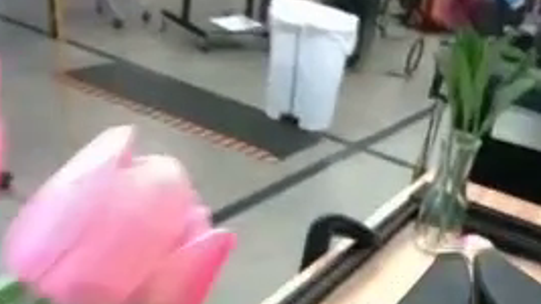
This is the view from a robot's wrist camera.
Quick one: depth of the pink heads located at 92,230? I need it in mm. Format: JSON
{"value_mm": 175}
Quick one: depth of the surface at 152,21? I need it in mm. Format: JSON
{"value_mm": 5051}
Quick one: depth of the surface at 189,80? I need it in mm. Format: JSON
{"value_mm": 3949}
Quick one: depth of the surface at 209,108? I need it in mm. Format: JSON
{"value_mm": 3580}
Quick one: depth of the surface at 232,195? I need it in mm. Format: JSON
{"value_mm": 2703}
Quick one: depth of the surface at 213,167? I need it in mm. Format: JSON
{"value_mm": 2926}
